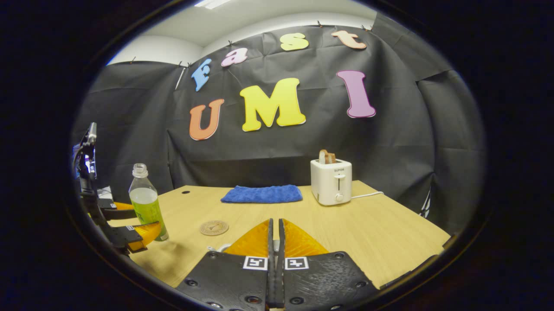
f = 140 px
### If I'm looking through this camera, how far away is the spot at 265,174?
The depth is 72.7 cm.

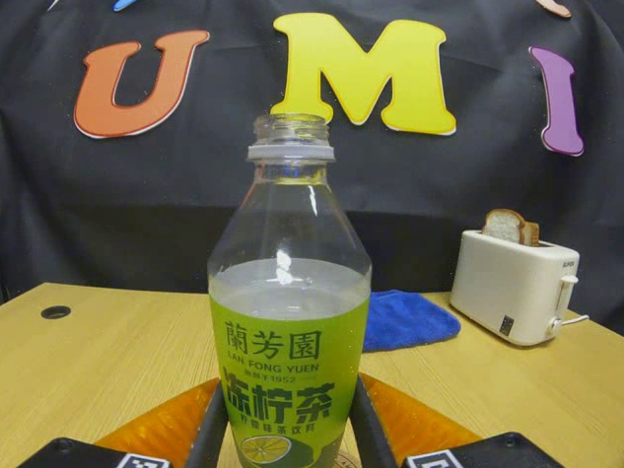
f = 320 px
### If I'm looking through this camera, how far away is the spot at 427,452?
The depth is 7.1 cm.

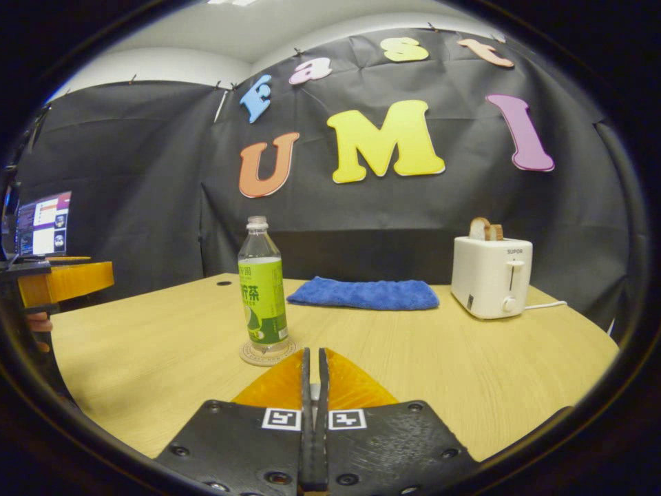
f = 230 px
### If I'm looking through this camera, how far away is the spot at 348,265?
The depth is 68.1 cm.

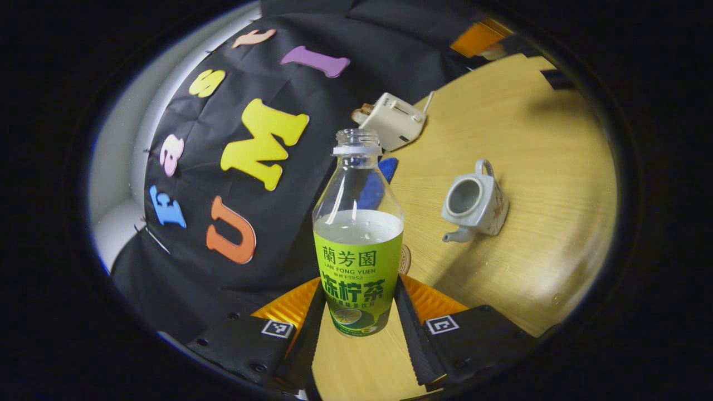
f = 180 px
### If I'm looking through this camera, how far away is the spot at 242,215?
The depth is 59.5 cm.

